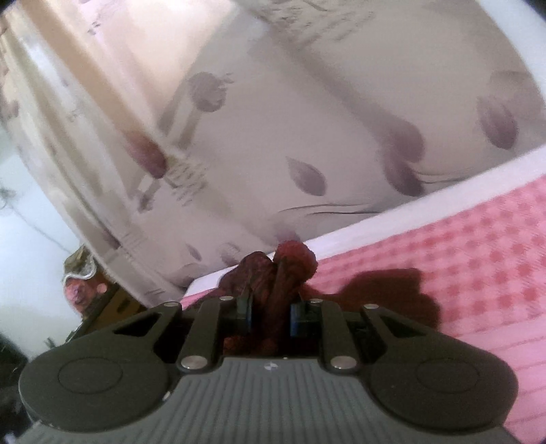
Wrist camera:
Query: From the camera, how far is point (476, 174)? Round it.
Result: Approximately 26cm.
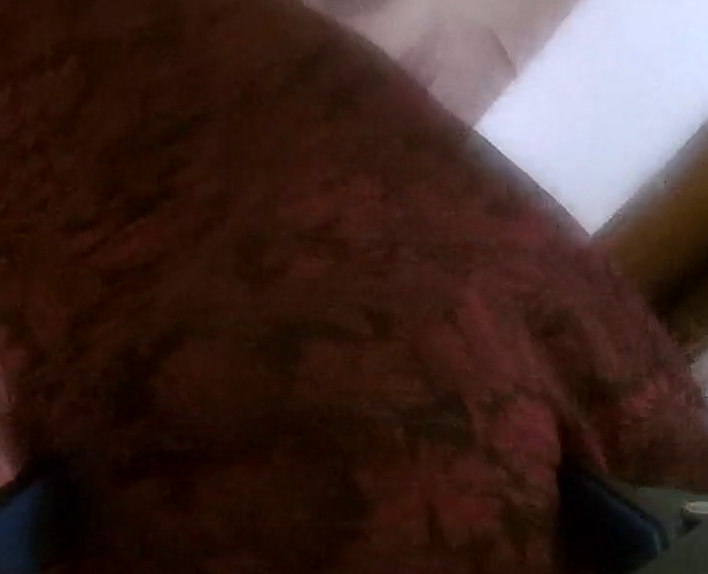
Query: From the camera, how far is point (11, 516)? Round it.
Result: Approximately 10cm.
